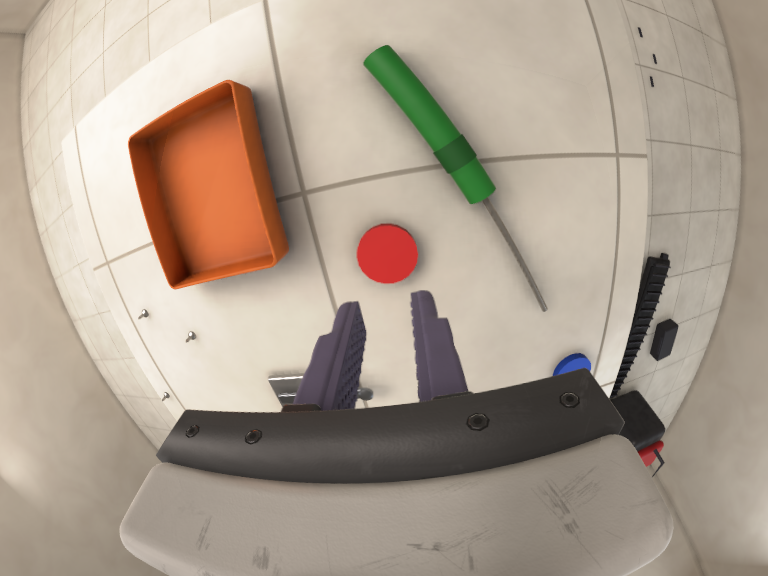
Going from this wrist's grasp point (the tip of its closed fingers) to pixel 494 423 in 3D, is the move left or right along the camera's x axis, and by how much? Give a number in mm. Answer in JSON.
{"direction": "right", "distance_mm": 20}

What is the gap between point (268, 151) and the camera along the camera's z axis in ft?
0.739

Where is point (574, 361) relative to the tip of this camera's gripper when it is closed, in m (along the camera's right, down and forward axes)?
(0.221, 0.073, 0.142)

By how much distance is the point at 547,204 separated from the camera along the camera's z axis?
235mm

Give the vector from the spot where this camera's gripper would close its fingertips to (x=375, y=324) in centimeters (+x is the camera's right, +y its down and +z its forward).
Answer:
(-1.0, 2.3, 13.9)

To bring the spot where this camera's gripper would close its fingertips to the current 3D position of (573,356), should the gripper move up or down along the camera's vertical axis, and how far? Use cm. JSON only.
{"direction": "down", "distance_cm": 6.8}

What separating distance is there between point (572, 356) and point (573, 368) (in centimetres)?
1.6

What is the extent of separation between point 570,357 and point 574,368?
0.054 feet

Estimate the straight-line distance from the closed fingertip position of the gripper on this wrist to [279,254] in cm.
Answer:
12.7

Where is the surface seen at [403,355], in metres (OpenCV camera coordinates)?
(0.020, 0.070, 0.306)

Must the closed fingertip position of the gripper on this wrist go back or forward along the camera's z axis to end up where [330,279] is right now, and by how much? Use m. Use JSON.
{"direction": "forward", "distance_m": 0.121}

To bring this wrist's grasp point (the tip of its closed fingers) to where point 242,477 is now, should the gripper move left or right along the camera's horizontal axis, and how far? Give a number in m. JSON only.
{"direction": "left", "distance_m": 0.032}

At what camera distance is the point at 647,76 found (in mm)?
680

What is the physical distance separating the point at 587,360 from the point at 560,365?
0.120ft

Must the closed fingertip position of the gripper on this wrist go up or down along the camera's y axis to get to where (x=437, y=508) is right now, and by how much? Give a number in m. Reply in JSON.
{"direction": "down", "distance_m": 0.022}

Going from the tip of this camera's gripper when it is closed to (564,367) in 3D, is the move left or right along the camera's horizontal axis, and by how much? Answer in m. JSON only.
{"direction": "right", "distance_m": 0.209}

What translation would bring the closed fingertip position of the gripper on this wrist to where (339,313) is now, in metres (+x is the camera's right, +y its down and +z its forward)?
(-0.023, -0.001, -0.013)

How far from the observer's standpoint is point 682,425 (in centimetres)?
141.2

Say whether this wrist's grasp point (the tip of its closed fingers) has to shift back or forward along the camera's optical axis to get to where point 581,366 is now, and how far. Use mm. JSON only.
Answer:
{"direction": "forward", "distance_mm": 145}

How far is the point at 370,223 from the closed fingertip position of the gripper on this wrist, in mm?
120
